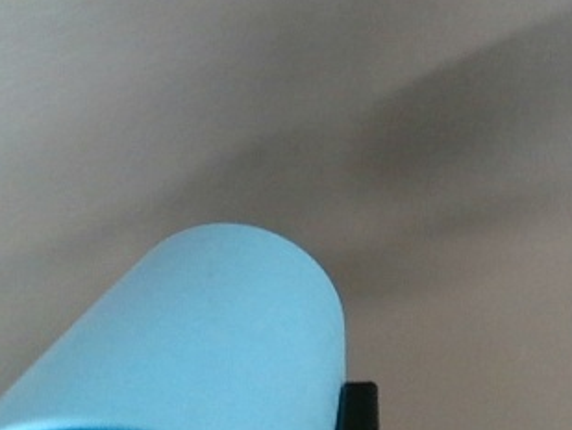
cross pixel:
not in the image
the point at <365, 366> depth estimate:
27.9 centimeters
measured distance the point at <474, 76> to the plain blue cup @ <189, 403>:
14.3 centimeters
